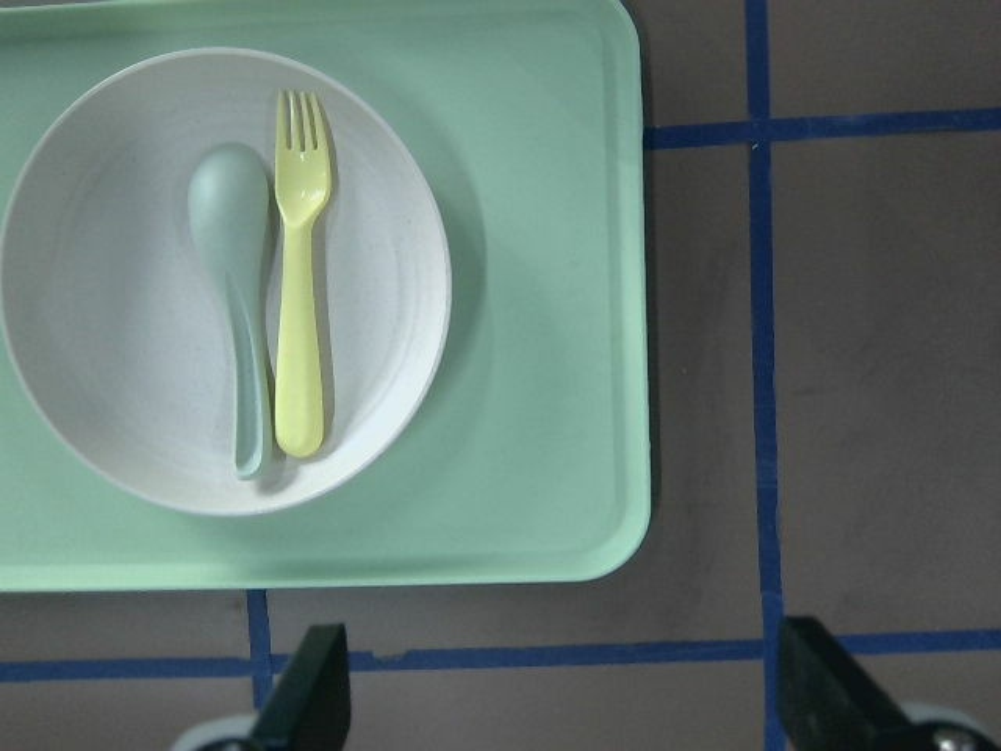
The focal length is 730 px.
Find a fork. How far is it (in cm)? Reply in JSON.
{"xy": [304, 155], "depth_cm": 32.6}
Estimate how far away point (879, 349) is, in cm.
33.2
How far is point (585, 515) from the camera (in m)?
0.340
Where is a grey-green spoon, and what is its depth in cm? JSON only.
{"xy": [227, 191], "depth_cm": 32.0}
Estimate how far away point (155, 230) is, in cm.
33.3
